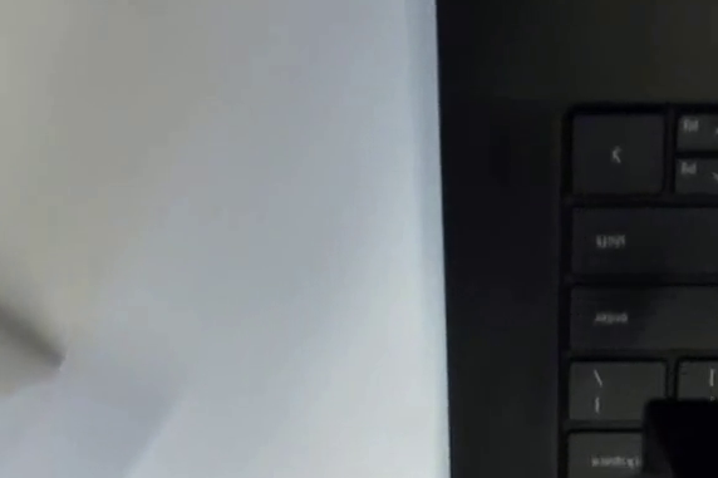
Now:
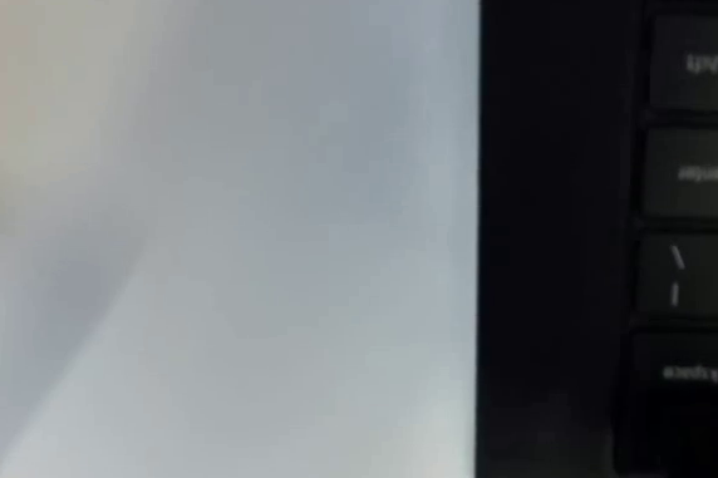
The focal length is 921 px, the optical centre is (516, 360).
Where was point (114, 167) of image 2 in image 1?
[166, 321]
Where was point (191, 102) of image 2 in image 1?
[225, 272]
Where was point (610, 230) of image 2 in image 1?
[545, 361]
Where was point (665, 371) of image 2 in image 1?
[593, 461]
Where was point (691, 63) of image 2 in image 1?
[600, 241]
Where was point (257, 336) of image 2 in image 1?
[279, 442]
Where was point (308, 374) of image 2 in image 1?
[319, 468]
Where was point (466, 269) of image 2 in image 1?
[439, 386]
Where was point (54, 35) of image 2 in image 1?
[119, 227]
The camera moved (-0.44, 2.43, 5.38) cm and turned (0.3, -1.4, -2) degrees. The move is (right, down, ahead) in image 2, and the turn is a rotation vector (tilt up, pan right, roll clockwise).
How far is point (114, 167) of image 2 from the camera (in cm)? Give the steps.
Same point in image 1: (166, 321)
Lens distortion: small
Corrected for the turn = (166, 321) rotated by (-0.3, 1.4, 2) degrees = (193, 314)
Disparity in y = 314 - 167 = 147 px
Pixels from centre = 314 - 360 = -46 px
Depth = (focal length × move down - pixels from centre × move ahead) / disparity = (921 × 2.43 - (-46) × 5.38) / 147 = (2238.03 - (-247.48)) / 147 = 2485.51 / 147 = 16.9 cm
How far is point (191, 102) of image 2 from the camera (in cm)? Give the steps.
Same point in image 1: (225, 272)
Lens distortion: small
Corrected for the turn = (225, 272) rotated by (-0.3, 1.4, 2) degrees = (253, 268)
Disparity in y = 268 - 102 = 166 px
Pixels from centre = 268 - 360 = -92 px
Depth = (focal length × move down - pixels from centre × move ahead) / disparity = (921 × 2.43 - (-92) × 5.38) / 166 = (2238.03 - (-494.96)) / 166 = 2732.99 / 166 = 16.5 cm
